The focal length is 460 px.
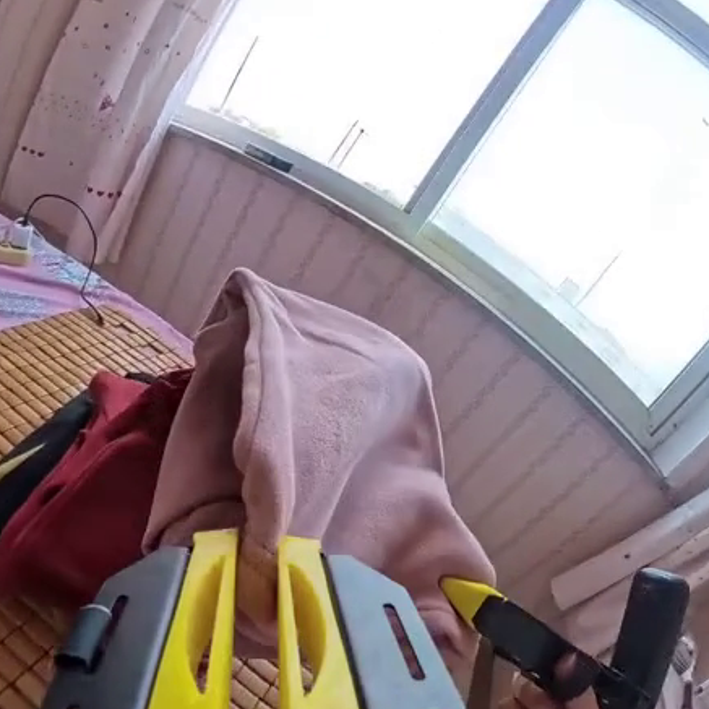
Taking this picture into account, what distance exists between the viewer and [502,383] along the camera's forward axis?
184.9 centimetres

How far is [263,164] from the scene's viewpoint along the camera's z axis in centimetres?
198.4

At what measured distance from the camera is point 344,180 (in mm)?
2038

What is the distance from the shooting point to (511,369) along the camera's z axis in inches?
72.31

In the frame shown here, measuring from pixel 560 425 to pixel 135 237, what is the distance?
2087 mm

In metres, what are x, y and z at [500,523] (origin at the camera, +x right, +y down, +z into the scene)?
(0.667, 0.694, 1.897)

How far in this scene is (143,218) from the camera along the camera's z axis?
2.106 meters

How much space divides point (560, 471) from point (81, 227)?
2.350 metres

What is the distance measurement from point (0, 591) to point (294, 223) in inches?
69.92

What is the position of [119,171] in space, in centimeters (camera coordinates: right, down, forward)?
(-99.4, -91.5, 192.1)

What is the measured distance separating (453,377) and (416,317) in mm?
280

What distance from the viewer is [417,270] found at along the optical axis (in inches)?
74.22

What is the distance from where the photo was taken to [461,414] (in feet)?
6.209

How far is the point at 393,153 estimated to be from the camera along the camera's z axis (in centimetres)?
201.1

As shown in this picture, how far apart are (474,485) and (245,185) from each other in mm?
1621

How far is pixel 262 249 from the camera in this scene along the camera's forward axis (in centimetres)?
201.4

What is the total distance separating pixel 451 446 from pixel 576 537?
701 mm

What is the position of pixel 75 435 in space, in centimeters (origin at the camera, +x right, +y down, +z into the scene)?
(-47.4, 11.1, 68.4)
